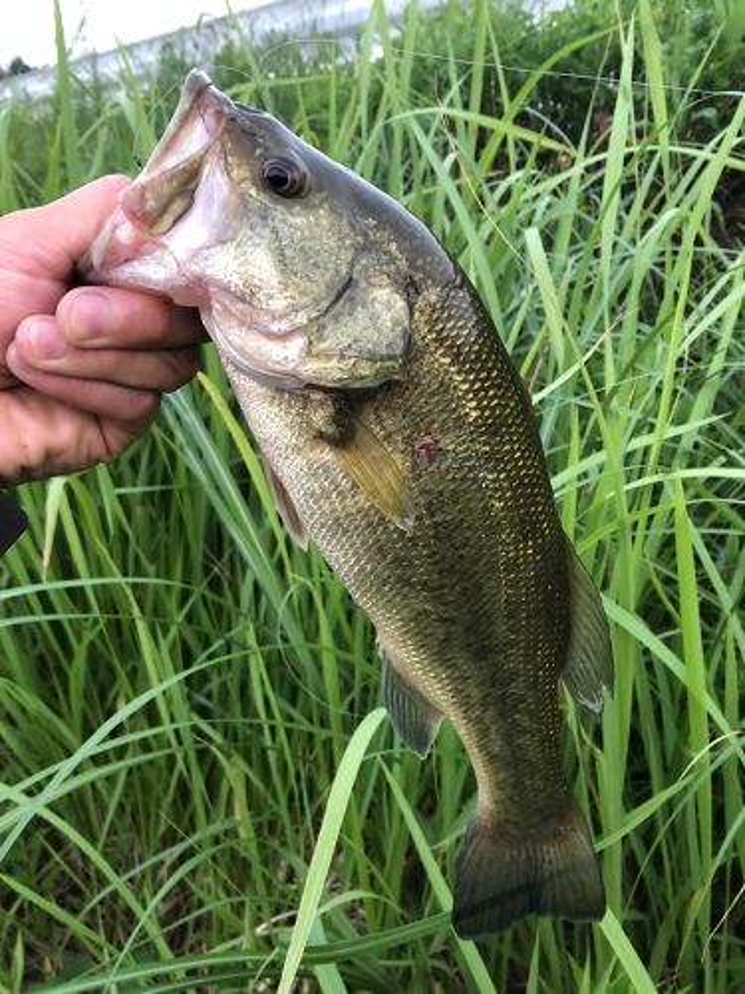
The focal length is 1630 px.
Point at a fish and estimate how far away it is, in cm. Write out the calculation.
Pixel: (392, 464)
Edge pixels: (195, 70), (600, 917)
Apparent span = √((600 − 195)² + (917 − 70)²) = 939 px
Physical span ≈ 33.0 cm
Depth = focal length × physical span / apparent span = 1630 × 33.0 / 939 = 57.3 cm
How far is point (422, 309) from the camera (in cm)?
56.7
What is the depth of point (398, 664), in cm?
63.0
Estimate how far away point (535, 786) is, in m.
0.649
